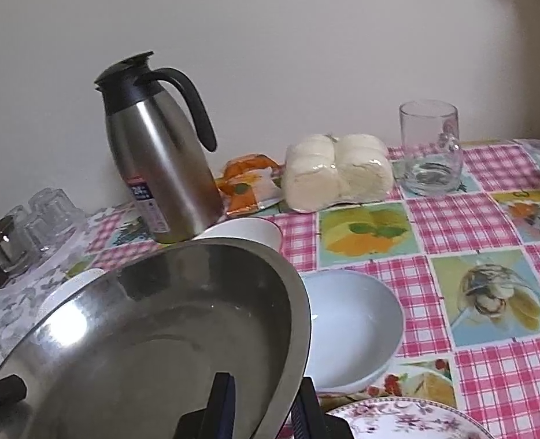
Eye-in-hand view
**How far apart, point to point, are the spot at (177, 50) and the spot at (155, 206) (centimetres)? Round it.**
30

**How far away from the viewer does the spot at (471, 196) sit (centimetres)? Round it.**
43

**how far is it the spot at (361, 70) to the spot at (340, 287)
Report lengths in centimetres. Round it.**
43

